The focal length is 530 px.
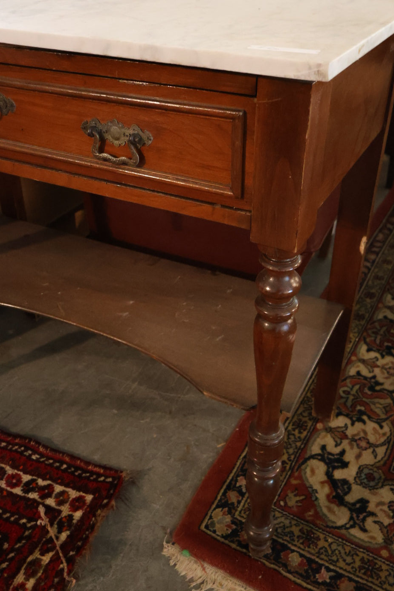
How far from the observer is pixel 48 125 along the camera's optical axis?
2.47 feet

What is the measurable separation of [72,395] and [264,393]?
0.67m

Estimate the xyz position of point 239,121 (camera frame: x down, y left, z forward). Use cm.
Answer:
(-20, -5, 60)

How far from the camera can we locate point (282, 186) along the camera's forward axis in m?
0.60

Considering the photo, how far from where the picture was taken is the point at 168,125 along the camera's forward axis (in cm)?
65

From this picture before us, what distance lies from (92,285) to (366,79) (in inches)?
26.4

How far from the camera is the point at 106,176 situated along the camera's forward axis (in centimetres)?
75

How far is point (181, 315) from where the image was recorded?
3.40 feet

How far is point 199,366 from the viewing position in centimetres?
92

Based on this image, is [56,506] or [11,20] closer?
[11,20]

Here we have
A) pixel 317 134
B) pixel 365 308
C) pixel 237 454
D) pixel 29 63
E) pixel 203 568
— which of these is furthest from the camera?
pixel 365 308

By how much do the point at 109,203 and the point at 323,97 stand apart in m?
0.92

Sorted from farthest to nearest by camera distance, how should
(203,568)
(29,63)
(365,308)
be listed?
(365,308), (203,568), (29,63)

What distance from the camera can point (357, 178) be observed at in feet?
3.19

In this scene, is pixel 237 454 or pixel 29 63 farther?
pixel 237 454

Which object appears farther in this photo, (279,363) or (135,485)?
(135,485)

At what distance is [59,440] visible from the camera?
1173 millimetres

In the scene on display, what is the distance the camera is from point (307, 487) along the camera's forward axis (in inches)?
42.5

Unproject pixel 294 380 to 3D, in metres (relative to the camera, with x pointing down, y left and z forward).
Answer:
(0.14, -0.16, 0.89)

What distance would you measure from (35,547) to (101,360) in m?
0.53

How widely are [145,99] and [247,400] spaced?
0.48 meters

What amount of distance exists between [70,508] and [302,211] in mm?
758

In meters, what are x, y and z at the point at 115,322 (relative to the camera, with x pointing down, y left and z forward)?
(0.05, 0.16, 1.02)
